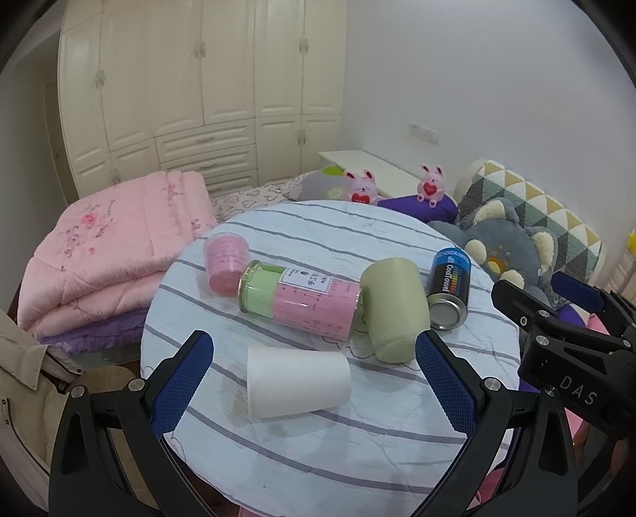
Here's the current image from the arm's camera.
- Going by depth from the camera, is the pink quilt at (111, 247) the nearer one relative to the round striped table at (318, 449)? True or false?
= False.
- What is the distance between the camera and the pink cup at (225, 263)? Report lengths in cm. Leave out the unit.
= 29.3
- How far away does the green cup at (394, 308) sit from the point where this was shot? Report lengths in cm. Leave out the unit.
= 23.6
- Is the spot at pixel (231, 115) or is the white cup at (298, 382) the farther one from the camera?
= spot at pixel (231, 115)
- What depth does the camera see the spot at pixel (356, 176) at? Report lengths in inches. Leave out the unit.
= 28.6
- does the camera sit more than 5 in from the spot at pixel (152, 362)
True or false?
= True.
